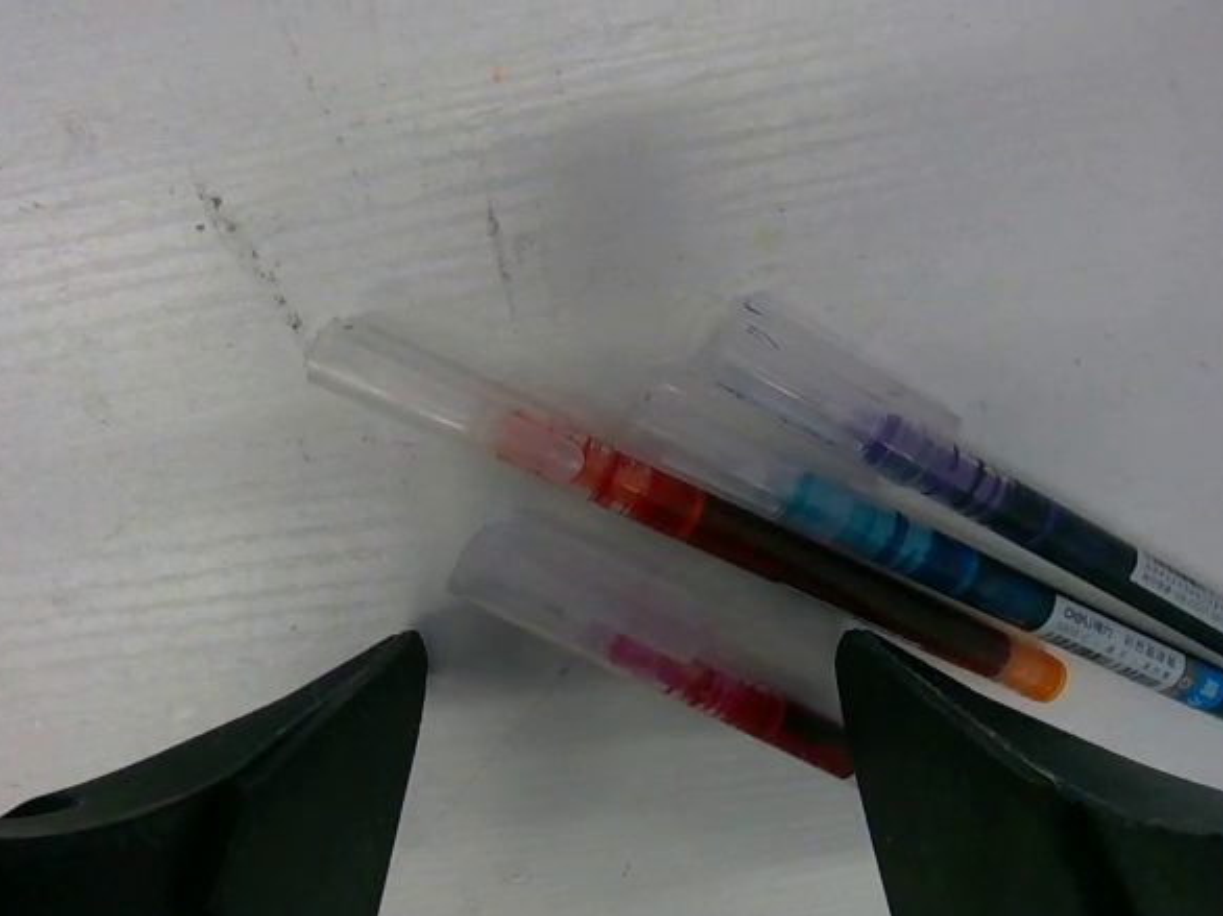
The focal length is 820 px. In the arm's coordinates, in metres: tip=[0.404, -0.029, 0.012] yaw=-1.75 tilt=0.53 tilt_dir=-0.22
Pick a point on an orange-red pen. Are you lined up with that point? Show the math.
Orange-red pen: pixel (787, 551)
Where the gripper would land: (628, 611)
Offset right in the picture ≈ 0.027 m
Offset up in the picture ≈ 0.014 m
Picture right, in the arm's axes = (cos(yaw), sin(yaw)) = (cos(-1.75), sin(-1.75)) = (-0.178, -0.984)
Picture up, in the arm's axes = (-sin(yaw), cos(yaw)) = (0.984, -0.178)
Move = offset right × picture right + offset up × picture up = 0.027 × (-0.178, -0.984) + 0.014 × (0.984, -0.178) = (0.009, -0.029) m
Target = tip + move = (0.404, -0.029) + (0.009, -0.029) = (0.413, -0.058) m
Length of the move = √(0.009² + (-0.029)²) = 0.030 m
Lined up (within 0.02 m)? 0.030 ≥ 0.02, so no
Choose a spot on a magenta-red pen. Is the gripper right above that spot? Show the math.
Magenta-red pen: pixel (737, 700)
Where the gripper would land: (628, 611)
Offset right in the picture ≈ 0.020 m
Offset up in the picture ≈ -0.017 m
Picture right, in the arm's axes = (cos(yaw), sin(yaw)) = (cos(-1.75), sin(-1.75)) = (-0.178, -0.984)
Picture up, in the arm's axes = (-sin(yaw), cos(yaw)) = (0.984, -0.178)
Move = offset right × picture right + offset up × picture up = 0.020 × (-0.178, -0.984) + (-0.017) × (0.984, -0.178) = (-0.020, -0.017) m
Target = tip + move = (0.404, -0.029) + (-0.020, -0.017) = (0.384, -0.046) m
Length of the move = √((-0.020)² + (-0.017)²) = 0.026 m
Lined up (within 0.02 m)? 0.026 ≥ 0.02, so no
